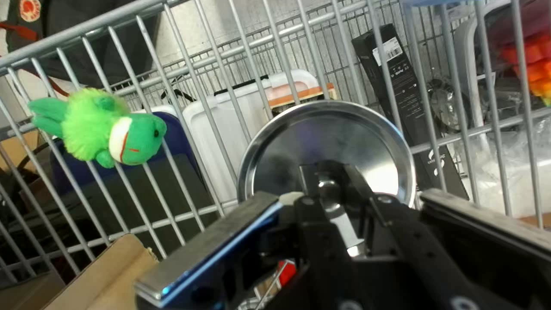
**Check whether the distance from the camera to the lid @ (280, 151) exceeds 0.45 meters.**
No

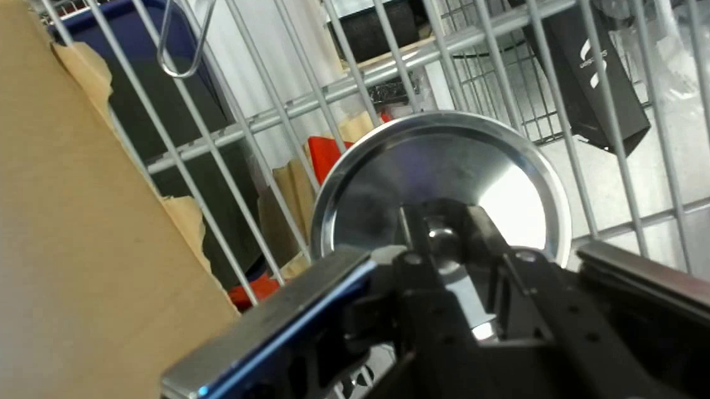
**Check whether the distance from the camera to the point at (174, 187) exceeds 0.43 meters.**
No

